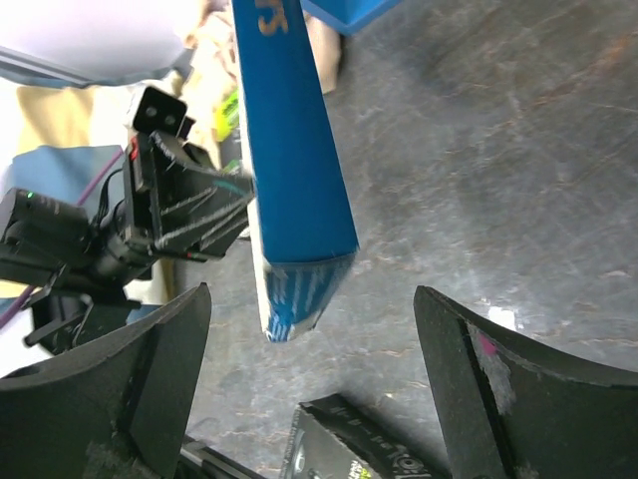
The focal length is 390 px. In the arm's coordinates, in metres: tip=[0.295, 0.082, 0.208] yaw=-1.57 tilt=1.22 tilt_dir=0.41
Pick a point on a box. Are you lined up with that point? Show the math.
Box: at (335, 443)
Spot straight below the gripper: (312, 294)
Offset right in the image ≈ -0.134 m, ignoring height (the point only appears right of the landing spot because of the viewpoint)
Offset up in the image ≈ -0.118 m
Image right, in the arm's axes = (cos(yaw), sin(yaw)) = (cos(-1.57), sin(-1.57)) = (0.001, -1.000)
Image up, in the arm's axes = (-sin(yaw), cos(yaw)) = (1.000, 0.001)
Move = offset right × image right + offset up × image up = -0.134 × (0.001, -1.000) + (-0.118) × (1.000, 0.001) = (-0.118, 0.134) m
Target = tip + move = (0.295, 0.082) + (-0.118, 0.134) = (0.177, 0.216) m
Distance to move = √((-0.118)² + 0.134²) = 0.179 m
Lined up (within 0.02 m)? 0.179 ≥ 0.02, so no
